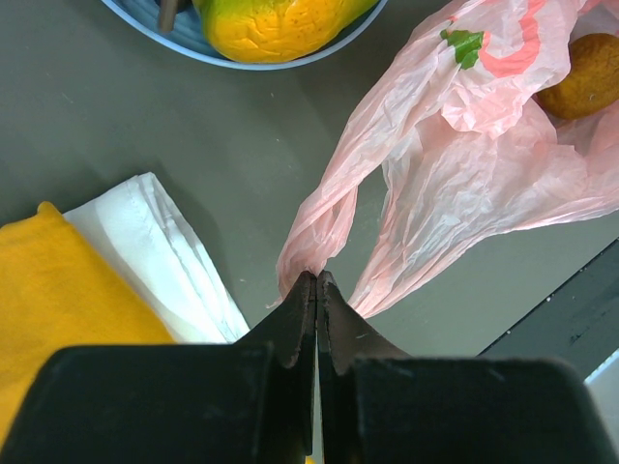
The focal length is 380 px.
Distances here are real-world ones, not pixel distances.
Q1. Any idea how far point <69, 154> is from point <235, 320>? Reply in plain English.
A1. I get 13.6 centimetres.

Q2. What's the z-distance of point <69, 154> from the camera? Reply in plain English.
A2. It's roughly 20.6 centimetres from the lens.

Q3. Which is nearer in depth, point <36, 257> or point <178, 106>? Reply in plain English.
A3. Point <36, 257> is closest.

